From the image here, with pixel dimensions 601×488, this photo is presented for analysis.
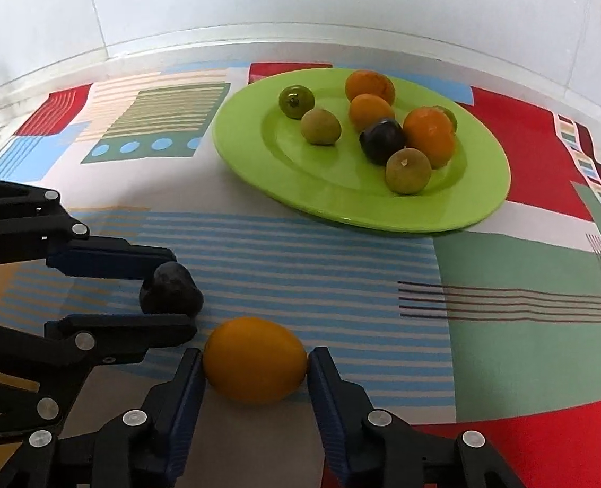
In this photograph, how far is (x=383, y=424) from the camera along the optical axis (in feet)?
0.236

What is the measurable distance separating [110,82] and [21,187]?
28.7cm

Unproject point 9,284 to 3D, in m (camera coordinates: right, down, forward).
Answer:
(-0.181, 0.022, 0.143)

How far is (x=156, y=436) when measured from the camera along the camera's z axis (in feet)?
0.210

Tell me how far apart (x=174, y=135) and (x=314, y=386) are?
223mm

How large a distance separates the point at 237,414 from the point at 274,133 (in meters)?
0.189

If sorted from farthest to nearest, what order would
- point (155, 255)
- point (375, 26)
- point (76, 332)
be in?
point (375, 26) > point (155, 255) > point (76, 332)

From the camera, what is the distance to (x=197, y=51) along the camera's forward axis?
305 mm

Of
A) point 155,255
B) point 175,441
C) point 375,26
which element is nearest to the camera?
point 175,441

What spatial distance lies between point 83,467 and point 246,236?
13.6 centimetres

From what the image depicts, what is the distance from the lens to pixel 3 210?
9.7 cm

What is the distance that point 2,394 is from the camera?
5.4 centimetres

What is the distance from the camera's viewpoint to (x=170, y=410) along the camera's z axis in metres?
0.073

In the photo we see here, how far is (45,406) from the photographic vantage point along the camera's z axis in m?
0.063

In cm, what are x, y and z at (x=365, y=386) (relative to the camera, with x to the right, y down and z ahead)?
(2.8, 5.7, 12.2)

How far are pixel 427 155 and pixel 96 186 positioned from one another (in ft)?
0.758

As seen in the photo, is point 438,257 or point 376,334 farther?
point 438,257

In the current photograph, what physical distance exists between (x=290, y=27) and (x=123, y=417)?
0.362 metres

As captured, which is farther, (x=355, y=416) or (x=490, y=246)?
(x=490, y=246)

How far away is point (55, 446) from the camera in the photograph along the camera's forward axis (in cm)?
5.1

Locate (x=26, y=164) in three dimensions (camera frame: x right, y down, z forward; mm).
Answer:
(-266, -87, 233)

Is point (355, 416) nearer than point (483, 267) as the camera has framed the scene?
Yes

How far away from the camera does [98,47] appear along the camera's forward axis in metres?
0.300
